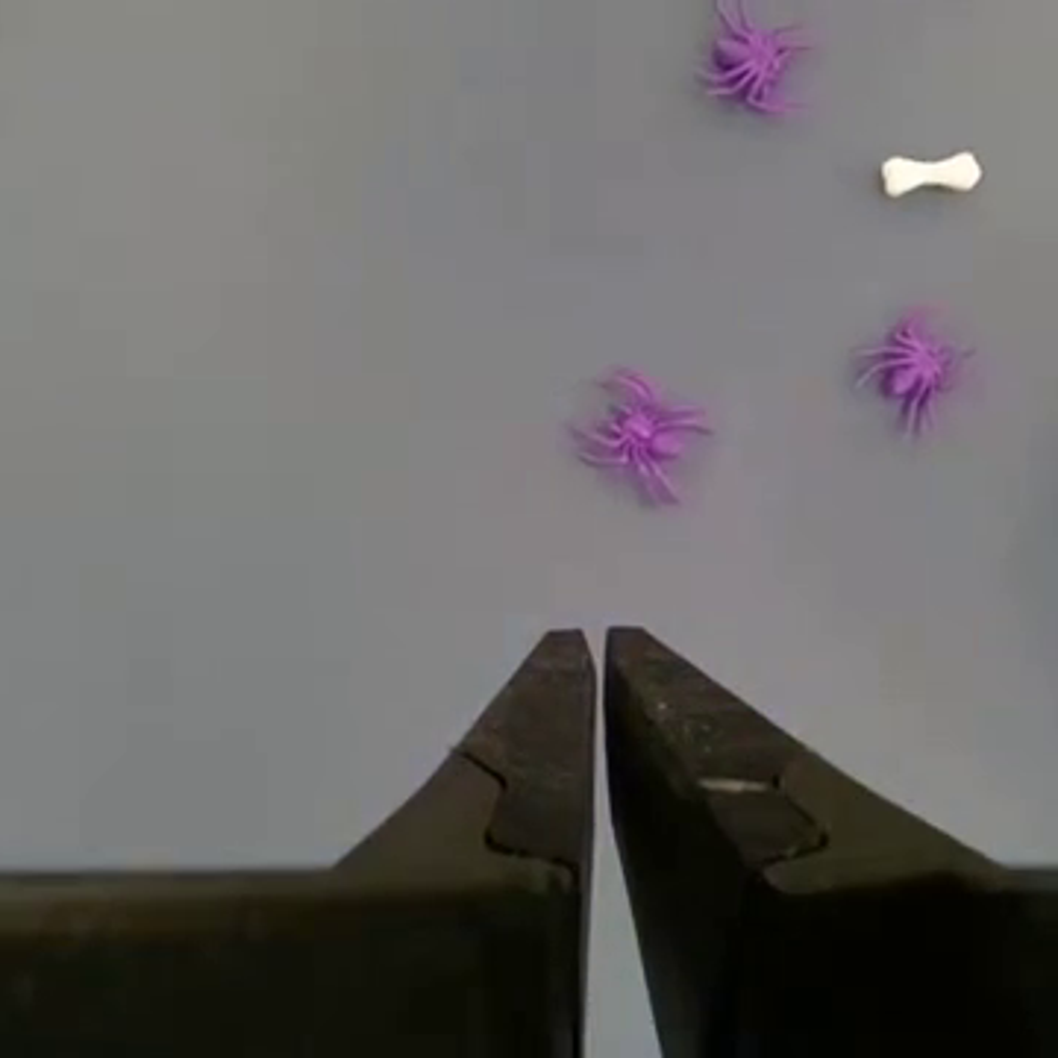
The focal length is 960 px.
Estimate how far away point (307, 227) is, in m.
0.212
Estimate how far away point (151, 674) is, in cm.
19.9
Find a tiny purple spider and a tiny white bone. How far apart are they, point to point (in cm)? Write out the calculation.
Tiny purple spider: at (630, 442), depth ~ 22.2 cm
Tiny white bone: at (909, 174), depth ~ 23.9 cm
Offset across the image ~ 10.0 cm
Depth offset = 23.9 - 22.2 = 1.7 cm
Straight-line distance = sqrt(offset across the image**2 + depth offset**2) = sqrt(10.0**2 + 1.7**2) = 10.1 cm
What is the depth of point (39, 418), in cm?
19.8
